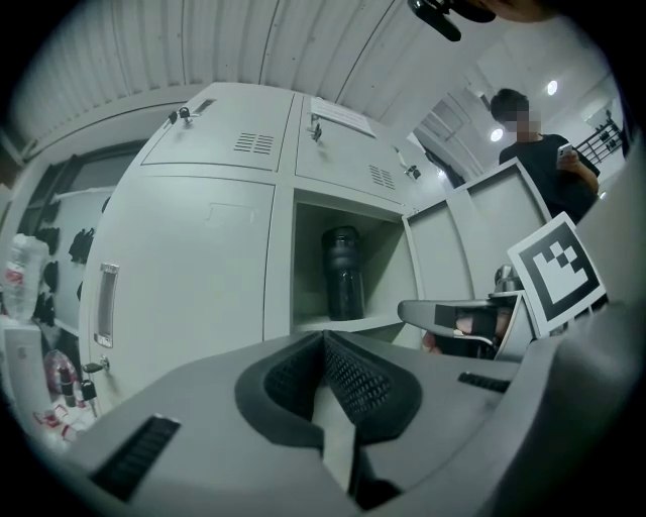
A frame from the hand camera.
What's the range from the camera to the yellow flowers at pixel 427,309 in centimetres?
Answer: I don't see the yellow flowers anywhere in the frame.
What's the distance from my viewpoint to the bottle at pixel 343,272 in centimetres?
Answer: 30.1 centimeters
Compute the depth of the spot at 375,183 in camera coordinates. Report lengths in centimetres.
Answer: 32.1 centimeters
